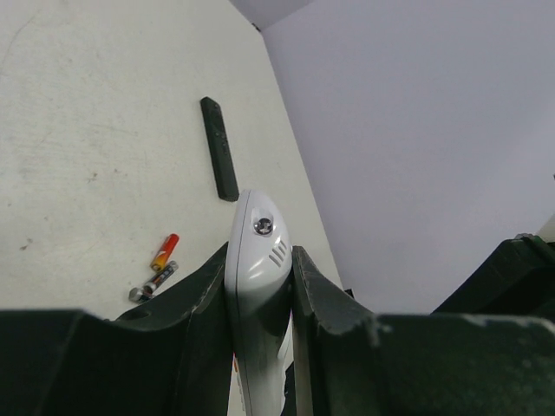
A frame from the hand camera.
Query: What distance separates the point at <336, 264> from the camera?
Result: 870mm
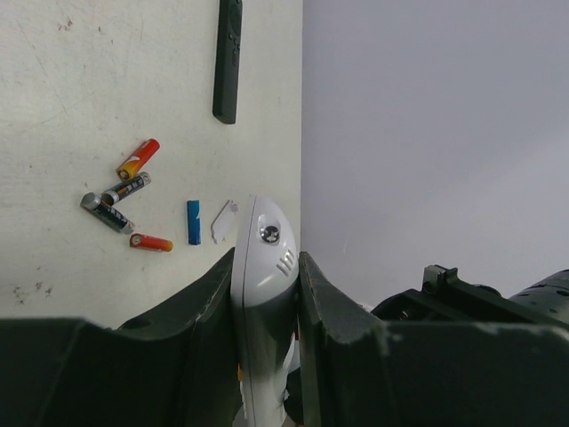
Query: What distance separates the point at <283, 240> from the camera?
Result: 108mm
